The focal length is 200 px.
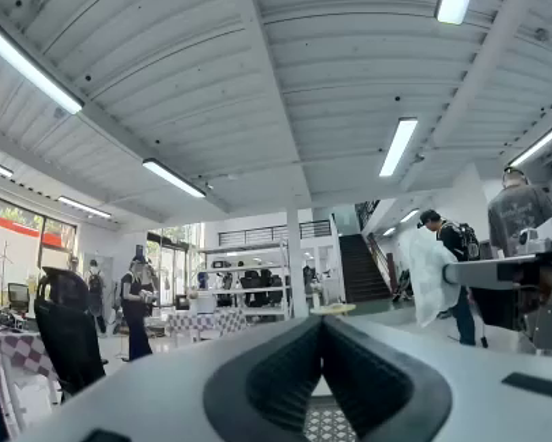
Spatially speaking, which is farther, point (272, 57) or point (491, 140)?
point (491, 140)

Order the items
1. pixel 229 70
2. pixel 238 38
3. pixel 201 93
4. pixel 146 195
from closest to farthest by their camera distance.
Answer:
1. pixel 238 38
2. pixel 229 70
3. pixel 201 93
4. pixel 146 195

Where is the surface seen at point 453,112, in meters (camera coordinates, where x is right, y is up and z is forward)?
(2.070, 1.346, 1.704)

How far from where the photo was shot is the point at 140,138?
2.40 meters

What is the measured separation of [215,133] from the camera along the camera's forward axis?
8.122ft

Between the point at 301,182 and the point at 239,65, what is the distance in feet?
7.23

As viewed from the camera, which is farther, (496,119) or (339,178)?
(339,178)

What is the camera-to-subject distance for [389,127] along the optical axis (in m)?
2.26

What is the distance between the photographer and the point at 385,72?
60.12 inches

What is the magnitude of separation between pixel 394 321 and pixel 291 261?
2373 millimetres

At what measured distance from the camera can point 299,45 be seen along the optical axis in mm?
1389

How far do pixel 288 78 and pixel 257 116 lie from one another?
24.16 inches

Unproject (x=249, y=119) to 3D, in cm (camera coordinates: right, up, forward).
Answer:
(-33.7, 117.0, 225.8)

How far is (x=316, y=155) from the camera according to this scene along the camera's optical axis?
2951mm

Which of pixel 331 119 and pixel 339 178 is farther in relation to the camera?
pixel 339 178

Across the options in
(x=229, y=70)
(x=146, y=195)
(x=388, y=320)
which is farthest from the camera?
(x=146, y=195)

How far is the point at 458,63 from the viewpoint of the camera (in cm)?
119.2

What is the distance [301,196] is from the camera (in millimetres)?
4302

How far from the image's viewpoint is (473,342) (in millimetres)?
1353

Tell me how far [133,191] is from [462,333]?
5.52m

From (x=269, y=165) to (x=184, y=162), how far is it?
129.8 centimetres

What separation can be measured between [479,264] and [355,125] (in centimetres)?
262.1

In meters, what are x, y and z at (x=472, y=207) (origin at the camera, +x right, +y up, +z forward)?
(3.767, 0.257, 2.851)
